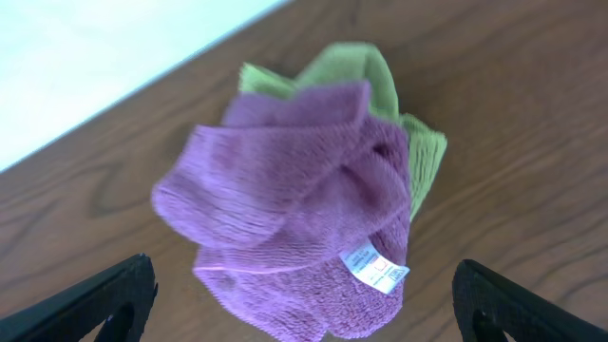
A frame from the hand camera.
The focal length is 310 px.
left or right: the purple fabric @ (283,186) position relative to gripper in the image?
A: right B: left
B: left
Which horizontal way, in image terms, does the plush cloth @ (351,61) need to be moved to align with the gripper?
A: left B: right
A: left
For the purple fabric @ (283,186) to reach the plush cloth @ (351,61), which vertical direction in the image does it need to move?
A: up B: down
A: up
